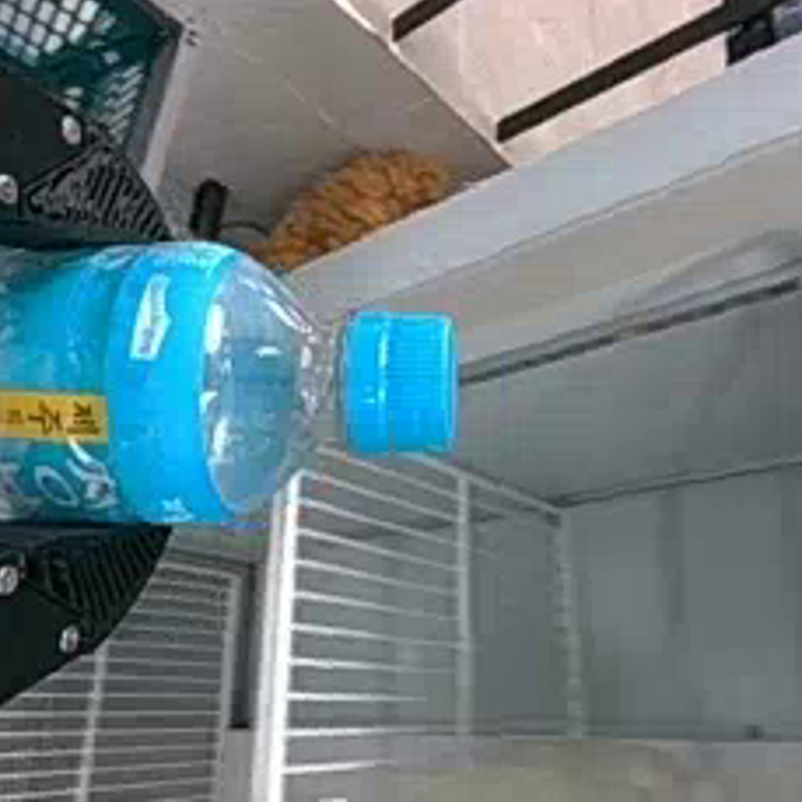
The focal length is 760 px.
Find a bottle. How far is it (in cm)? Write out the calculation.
Location: (110, 386)
Endpoints: (112, 249), (122, 519)
Size in the image = sqrt((122 - 112)**2 + (519 - 249)**2) = 270 px
Actual size ~ 5.6 cm
Depth = focal length * actual size / size in the image = 760 * 5.6 / 270 = 15.8 cm
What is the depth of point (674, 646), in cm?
60.6
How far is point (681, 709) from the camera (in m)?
0.591
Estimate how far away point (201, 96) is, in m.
1.190
